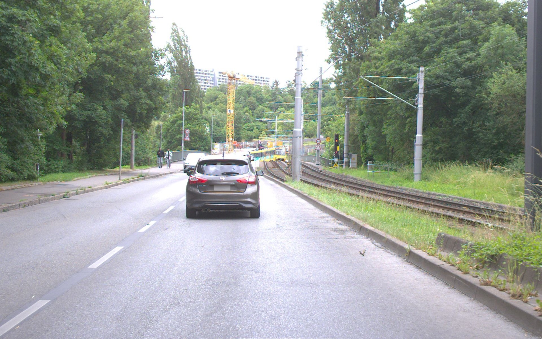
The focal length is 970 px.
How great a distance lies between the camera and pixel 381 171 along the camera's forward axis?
252ft

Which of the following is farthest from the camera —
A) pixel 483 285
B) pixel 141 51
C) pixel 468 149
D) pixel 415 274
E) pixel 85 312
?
pixel 468 149

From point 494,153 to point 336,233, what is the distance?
4254 centimetres

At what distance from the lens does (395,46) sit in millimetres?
77601

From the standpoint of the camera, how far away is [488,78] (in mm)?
63573

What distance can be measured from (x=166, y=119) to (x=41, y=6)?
118ft

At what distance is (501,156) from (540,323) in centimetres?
5251

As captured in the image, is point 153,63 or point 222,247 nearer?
point 222,247

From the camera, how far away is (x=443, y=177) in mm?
57419

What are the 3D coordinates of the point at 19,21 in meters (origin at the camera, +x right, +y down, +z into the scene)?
(-6.39, -3.67, 24.74)

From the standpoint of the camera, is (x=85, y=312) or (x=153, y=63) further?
(x=153, y=63)

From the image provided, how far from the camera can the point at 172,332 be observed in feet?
27.8

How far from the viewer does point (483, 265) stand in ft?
38.8

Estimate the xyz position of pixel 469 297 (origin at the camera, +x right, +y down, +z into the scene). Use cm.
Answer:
(225, 147, 1089)

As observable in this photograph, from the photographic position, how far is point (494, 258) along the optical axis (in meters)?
11.3

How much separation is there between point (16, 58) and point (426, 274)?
18.0 metres

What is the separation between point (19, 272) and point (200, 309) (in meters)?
3.91

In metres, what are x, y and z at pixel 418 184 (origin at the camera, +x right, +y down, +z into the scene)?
(9.07, 1.08, 58.76)

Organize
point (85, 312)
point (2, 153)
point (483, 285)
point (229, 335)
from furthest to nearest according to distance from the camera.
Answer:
point (2, 153)
point (483, 285)
point (85, 312)
point (229, 335)

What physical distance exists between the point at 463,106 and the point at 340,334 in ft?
186

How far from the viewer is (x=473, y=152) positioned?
6315cm

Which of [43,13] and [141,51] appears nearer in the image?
[43,13]

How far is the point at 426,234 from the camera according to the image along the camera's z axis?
57.0 ft
